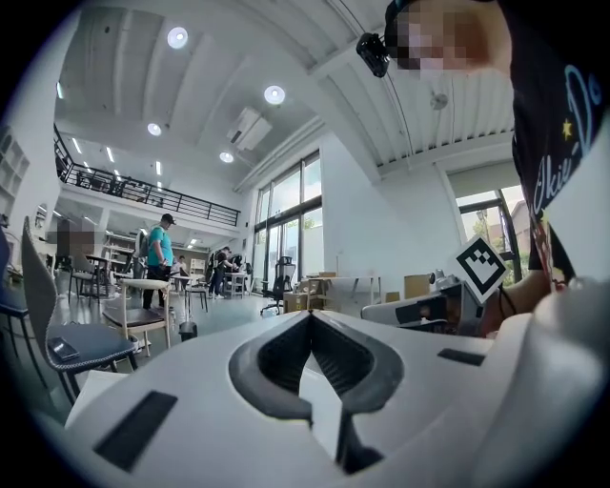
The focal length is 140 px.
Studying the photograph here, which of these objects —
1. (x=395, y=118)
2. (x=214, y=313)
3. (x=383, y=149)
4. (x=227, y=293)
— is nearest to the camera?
(x=395, y=118)

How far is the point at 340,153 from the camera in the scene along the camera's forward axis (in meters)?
2.978

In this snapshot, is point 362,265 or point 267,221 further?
point 267,221

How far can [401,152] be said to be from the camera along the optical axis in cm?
187.8

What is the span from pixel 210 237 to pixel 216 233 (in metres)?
0.684

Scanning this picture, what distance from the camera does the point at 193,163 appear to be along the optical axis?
4508 mm

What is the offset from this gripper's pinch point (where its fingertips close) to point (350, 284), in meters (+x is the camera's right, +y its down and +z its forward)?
(0.696, 0.668, 2.167)

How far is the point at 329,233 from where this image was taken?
9.386ft

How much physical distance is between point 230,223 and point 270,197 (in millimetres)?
2223

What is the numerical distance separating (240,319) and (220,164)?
249.56 inches

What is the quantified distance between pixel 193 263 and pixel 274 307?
17.398 ft

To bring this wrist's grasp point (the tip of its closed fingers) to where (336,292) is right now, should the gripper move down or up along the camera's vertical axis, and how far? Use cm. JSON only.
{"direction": "down", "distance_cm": 82.6}

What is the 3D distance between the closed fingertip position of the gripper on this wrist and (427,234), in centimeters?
236.1

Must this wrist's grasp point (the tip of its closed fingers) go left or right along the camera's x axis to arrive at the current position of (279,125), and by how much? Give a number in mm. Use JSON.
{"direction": "left", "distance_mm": 884}

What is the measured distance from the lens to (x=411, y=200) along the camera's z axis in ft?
6.331

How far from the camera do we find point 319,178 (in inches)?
148.02

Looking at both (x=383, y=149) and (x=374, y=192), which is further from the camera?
(x=374, y=192)

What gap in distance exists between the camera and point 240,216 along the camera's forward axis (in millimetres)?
5951

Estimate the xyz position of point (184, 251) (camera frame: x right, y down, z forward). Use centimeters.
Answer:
(-567.8, 46.7, 544.2)

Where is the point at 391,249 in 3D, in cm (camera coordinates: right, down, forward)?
(129.6, 12.8, 205.3)

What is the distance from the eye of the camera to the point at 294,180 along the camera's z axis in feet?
14.792

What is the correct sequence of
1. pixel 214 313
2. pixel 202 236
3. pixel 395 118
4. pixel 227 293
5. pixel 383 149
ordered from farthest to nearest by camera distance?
pixel 202 236, pixel 227 293, pixel 214 313, pixel 383 149, pixel 395 118

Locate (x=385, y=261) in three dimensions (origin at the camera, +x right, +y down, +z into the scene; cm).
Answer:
(121.6, 32.3, 208.1)

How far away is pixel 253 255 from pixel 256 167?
10.895 feet

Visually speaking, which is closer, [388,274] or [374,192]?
[388,274]

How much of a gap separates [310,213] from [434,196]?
2747mm

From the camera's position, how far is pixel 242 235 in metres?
5.446
